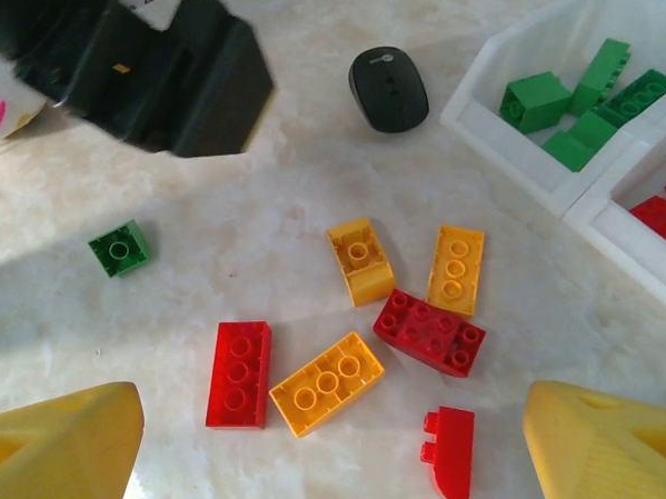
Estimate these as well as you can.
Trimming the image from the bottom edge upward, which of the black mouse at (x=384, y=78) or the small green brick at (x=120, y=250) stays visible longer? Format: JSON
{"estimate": "the black mouse"}

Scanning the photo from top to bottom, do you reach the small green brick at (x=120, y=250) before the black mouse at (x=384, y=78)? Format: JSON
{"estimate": "no"}

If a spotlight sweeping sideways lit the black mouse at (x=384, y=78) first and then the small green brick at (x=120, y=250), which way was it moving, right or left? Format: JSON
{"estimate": "left"}

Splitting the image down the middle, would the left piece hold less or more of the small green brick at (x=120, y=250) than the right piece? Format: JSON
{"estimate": "more"}

